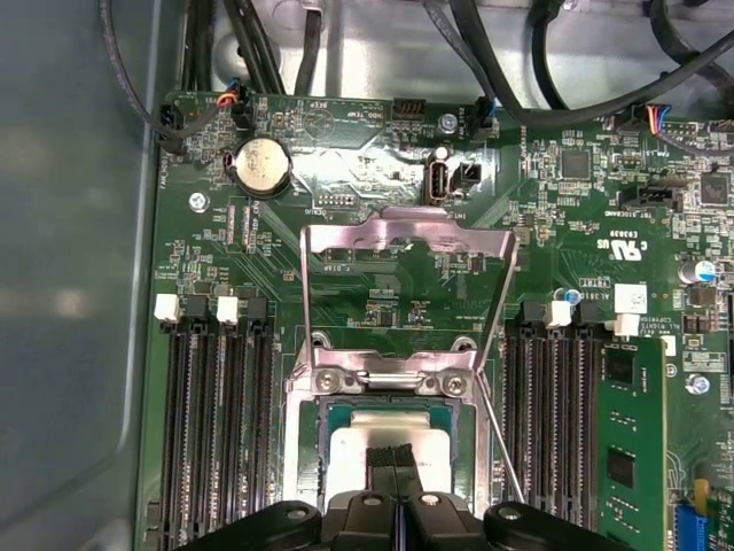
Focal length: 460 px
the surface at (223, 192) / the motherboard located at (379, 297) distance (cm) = 7.2
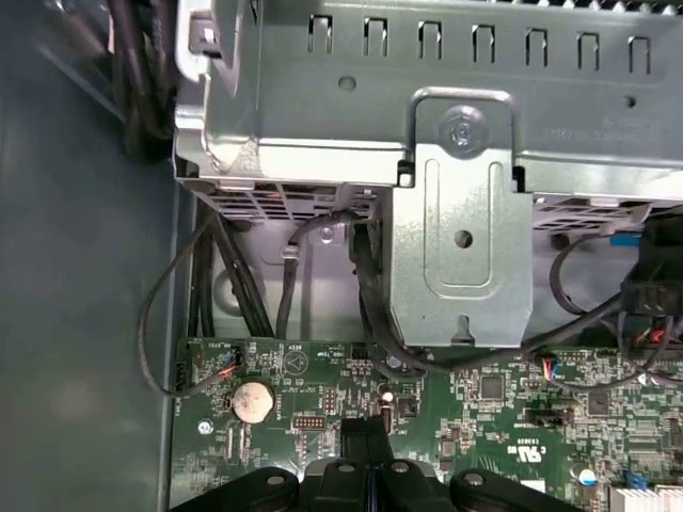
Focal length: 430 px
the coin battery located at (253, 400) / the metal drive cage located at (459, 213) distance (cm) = 13.6
